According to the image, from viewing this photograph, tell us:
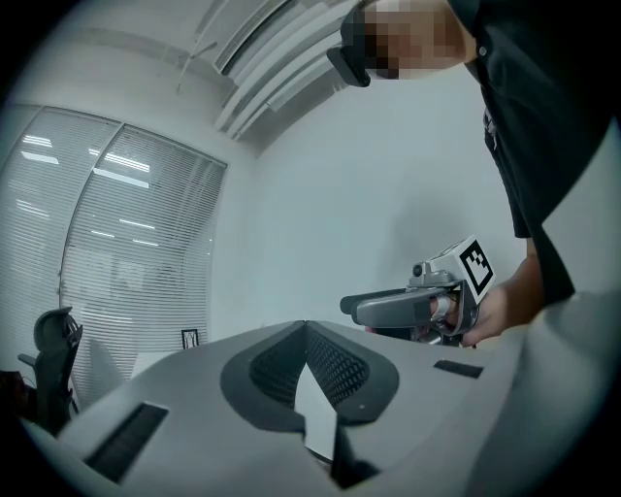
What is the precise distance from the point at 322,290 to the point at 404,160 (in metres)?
0.74

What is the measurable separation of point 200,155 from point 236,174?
40.5 centimetres

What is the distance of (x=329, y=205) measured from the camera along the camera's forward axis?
772mm

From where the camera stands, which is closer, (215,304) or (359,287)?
(359,287)

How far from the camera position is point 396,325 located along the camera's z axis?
0.384 feet

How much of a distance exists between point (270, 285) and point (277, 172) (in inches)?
37.17

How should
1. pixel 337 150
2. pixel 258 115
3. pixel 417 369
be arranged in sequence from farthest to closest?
1. pixel 258 115
2. pixel 337 150
3. pixel 417 369

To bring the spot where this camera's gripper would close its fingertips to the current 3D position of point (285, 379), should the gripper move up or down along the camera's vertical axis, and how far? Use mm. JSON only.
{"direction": "down", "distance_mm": 32}

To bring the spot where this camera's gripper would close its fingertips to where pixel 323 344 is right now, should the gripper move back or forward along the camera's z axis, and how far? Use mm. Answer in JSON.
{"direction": "back", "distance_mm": 28}

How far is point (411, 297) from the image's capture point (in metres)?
0.12

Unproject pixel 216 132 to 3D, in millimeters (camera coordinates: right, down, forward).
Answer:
(-1017, -1271, 1183)

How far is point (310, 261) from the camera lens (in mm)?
784

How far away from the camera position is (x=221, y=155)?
4.020 ft

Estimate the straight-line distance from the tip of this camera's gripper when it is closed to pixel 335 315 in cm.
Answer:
59.7

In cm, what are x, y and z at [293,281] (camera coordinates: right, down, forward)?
(-9.6, 18.6, 83.0)

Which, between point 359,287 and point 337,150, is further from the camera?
point 337,150

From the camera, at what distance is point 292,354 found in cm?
8.7

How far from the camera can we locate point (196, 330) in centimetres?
82.7

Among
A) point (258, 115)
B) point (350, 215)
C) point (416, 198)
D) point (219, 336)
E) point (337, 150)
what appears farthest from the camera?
point (258, 115)

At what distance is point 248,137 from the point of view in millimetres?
1521

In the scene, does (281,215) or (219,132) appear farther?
(219,132)

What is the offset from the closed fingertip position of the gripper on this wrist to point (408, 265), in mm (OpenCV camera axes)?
(359, 9, 379)

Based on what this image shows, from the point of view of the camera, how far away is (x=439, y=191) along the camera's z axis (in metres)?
0.45

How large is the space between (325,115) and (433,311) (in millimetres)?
1417

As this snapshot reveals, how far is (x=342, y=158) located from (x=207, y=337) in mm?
1559

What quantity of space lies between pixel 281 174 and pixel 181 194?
85.2 centimetres

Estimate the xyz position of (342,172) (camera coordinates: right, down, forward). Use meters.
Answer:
(0.178, -0.430, 0.756)
